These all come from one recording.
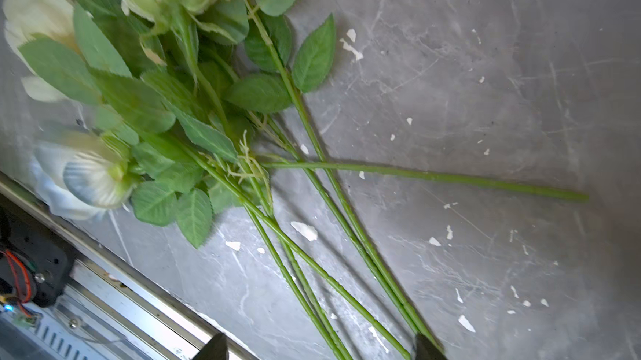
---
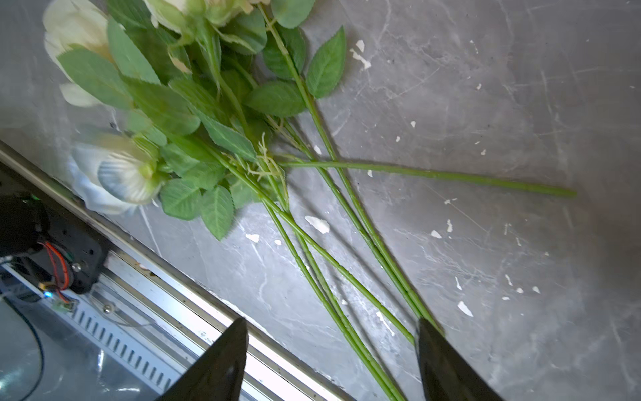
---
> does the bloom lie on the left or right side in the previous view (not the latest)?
left
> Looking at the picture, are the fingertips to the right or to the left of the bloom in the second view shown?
right
